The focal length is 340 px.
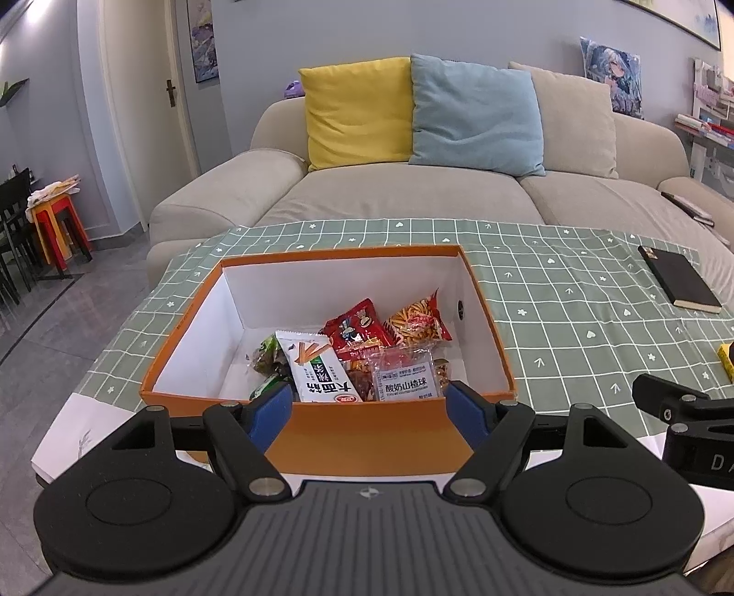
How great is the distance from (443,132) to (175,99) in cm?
247.6

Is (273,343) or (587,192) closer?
(273,343)

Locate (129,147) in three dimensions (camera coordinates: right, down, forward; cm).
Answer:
(-167.8, -111.6, 177.1)

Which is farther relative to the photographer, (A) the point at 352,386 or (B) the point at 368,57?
(B) the point at 368,57

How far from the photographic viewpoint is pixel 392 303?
428 millimetres

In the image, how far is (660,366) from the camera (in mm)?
339

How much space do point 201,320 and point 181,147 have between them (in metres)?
2.852

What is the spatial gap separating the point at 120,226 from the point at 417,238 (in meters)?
2.146

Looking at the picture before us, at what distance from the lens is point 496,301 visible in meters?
0.483

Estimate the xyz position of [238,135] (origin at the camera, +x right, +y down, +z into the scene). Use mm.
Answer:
(-637, -840, 1447)

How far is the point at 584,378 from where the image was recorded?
0.349m

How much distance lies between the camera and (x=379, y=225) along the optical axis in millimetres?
715

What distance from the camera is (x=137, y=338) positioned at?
465 mm

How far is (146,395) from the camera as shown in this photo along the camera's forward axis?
23.3 cm

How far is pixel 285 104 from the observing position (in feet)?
3.926

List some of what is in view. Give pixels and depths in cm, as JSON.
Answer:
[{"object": "orange box", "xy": [368, 431], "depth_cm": 23.6}, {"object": "snacks", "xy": [358, 366], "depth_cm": 35.4}]

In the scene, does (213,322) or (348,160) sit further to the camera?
(348,160)

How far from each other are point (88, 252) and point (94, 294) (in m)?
0.620
